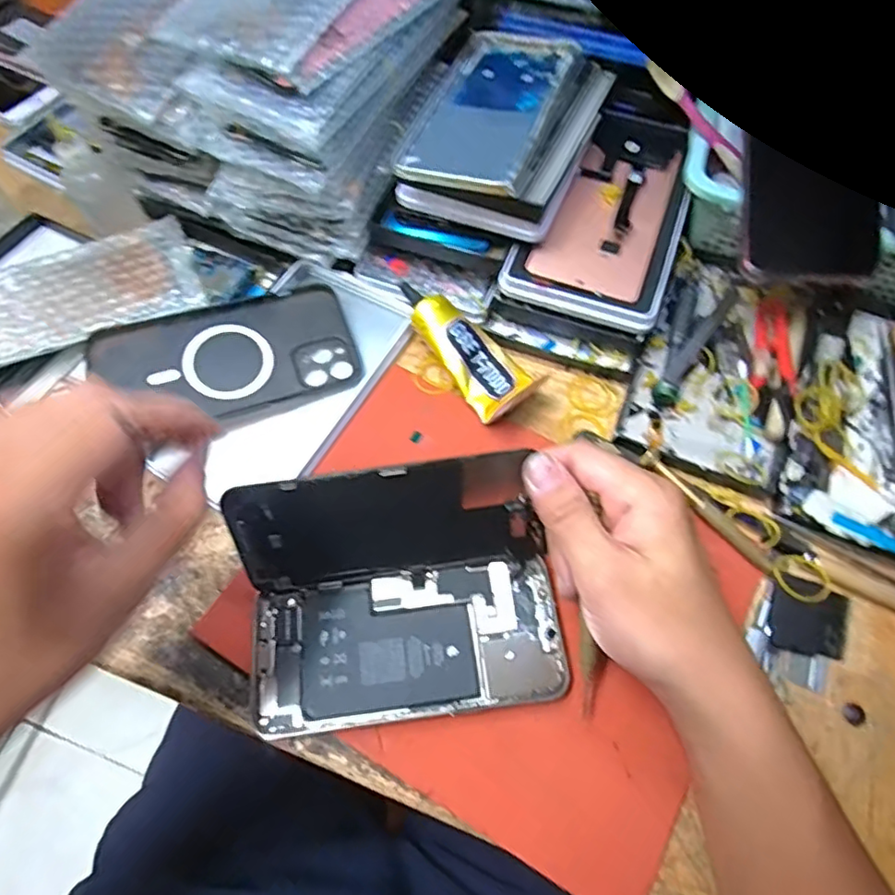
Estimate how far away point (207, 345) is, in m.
0.380
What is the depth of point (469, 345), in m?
0.371
